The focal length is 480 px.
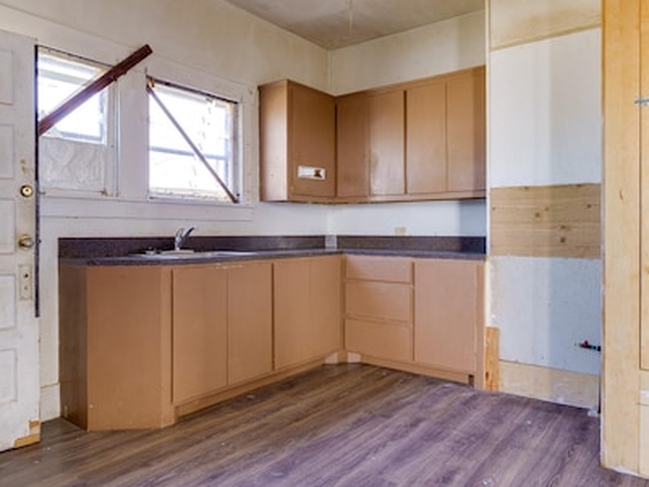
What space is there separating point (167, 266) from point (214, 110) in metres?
1.61

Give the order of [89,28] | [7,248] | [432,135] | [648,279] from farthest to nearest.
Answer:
[432,135], [89,28], [7,248], [648,279]

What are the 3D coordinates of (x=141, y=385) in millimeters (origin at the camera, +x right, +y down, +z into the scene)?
(-1001, 784, 2717)

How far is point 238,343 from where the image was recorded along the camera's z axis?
3.15m

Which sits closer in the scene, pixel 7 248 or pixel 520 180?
pixel 7 248

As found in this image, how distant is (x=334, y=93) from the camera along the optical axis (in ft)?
15.7

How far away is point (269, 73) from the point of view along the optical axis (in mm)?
4174

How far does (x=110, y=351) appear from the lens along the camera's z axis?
8.89 ft

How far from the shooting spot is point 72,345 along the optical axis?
110 inches

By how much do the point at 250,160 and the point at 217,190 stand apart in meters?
0.39

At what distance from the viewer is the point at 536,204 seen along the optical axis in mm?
3066

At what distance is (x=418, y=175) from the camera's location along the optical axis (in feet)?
12.8

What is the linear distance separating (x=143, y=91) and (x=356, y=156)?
182 centimetres

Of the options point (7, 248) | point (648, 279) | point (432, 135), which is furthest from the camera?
point (432, 135)

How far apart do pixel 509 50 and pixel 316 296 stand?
87.3 inches

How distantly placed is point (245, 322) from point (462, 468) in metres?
1.60

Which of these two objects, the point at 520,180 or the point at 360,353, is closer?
the point at 520,180

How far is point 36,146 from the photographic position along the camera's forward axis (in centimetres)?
260

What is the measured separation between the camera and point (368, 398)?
3123 millimetres

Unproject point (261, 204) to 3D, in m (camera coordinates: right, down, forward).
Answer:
(-0.53, -0.33, 4.13)

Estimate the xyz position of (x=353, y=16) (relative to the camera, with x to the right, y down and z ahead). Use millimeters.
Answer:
(252, -1906, 4019)

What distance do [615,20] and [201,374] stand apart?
9.29 ft

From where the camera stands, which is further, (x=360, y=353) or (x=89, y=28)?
(x=360, y=353)
